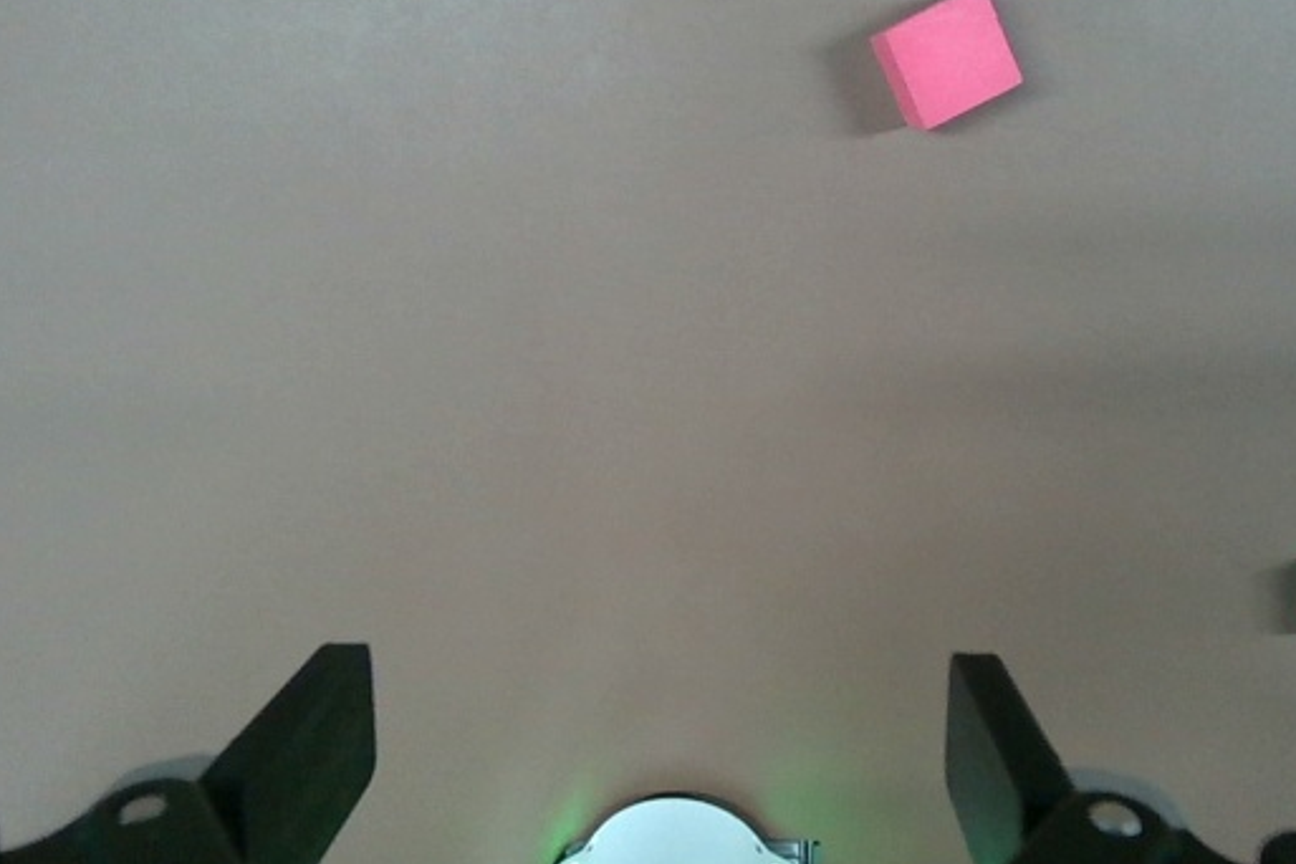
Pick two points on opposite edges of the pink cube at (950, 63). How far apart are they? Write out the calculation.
Real size ≈ 5.8 cm
Edge pixels: (925, 12), (972, 107)
Size in pixels = √((972 − 925)² + (107 − 12)²) = 106 px
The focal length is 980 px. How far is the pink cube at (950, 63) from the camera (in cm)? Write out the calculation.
Distance = focal length × real size ÷ size in pixels = 980 × 5.8 ÷ 106 = 53.6 cm
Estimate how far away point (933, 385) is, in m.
0.645
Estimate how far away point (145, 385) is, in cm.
65.7
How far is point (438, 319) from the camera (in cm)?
64.2
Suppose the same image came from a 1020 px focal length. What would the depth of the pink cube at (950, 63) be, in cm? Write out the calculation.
Distance = focal length × real size ÷ size in pixels = 1020 × 5.8 ÷ 106 = 55.8 cm
